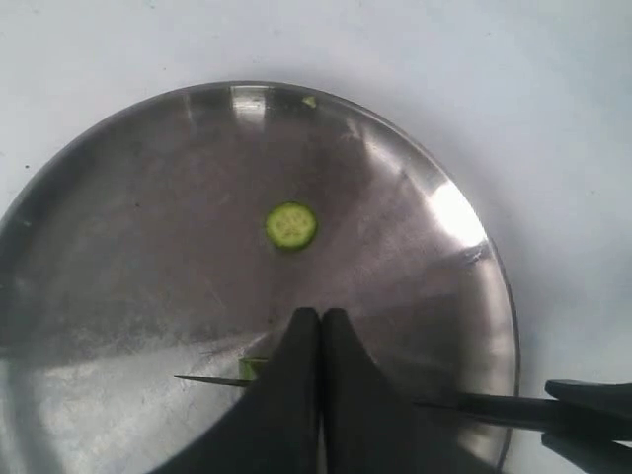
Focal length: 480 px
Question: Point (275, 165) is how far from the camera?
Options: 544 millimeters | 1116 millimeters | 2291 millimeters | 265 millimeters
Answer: 265 millimeters

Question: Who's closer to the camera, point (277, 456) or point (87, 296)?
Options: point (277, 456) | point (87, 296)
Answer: point (277, 456)

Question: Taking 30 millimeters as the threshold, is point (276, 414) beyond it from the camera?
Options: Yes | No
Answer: Yes

